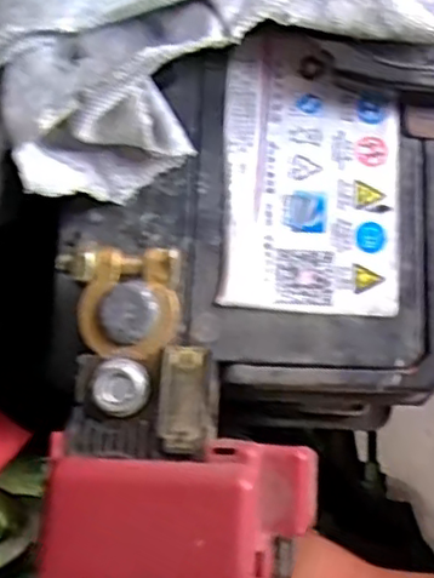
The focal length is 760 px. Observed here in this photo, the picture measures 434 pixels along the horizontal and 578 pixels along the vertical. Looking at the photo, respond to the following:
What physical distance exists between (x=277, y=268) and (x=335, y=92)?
2.41 inches

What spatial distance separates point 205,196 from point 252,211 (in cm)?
1.6

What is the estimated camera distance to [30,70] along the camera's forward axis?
22.0 centimetres

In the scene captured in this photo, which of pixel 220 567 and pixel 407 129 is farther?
pixel 407 129

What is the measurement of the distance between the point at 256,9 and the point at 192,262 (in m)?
0.08

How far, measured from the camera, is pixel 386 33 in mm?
226

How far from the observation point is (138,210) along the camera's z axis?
0.24 m

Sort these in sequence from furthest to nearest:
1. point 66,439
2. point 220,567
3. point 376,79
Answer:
point 376,79
point 66,439
point 220,567

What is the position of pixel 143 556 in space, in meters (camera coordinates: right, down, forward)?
(-0.017, 0.063, 0.186)

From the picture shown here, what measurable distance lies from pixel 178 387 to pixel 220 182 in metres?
0.07

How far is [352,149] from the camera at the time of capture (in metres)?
0.24

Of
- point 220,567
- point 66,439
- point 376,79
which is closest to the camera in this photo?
point 220,567

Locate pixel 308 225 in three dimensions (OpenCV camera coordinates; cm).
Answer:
(2.9, -2.0, 23.9)

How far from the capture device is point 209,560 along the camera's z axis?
0.18 metres

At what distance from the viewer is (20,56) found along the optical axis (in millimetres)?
219

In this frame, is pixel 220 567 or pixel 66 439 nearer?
pixel 220 567

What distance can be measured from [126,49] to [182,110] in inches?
1.30

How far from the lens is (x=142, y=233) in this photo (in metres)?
0.24

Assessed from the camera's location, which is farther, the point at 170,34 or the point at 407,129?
the point at 407,129

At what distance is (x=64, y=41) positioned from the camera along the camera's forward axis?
218 millimetres

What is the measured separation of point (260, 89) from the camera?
0.802 feet

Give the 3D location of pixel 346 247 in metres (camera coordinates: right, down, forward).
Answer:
(0.041, -0.013, 0.237)
